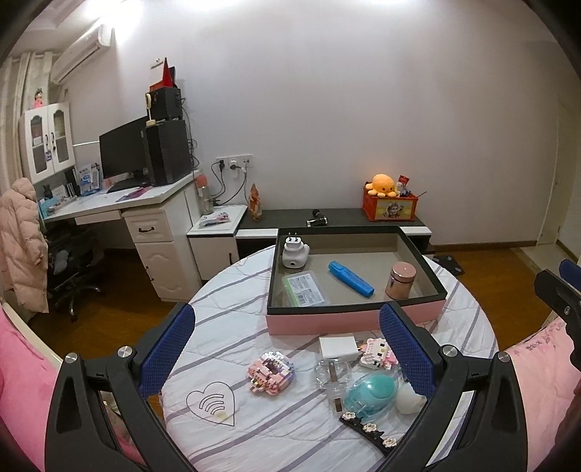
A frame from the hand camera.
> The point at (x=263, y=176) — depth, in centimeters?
142.0 centimeters.
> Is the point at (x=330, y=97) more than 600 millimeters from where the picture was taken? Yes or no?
Yes.
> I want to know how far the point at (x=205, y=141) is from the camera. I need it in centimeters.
131.2 centimeters.
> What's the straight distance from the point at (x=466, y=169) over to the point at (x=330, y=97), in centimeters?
119.4 centimeters.
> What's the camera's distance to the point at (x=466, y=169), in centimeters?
126.2 centimeters.
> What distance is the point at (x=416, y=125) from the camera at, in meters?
1.171 meters.
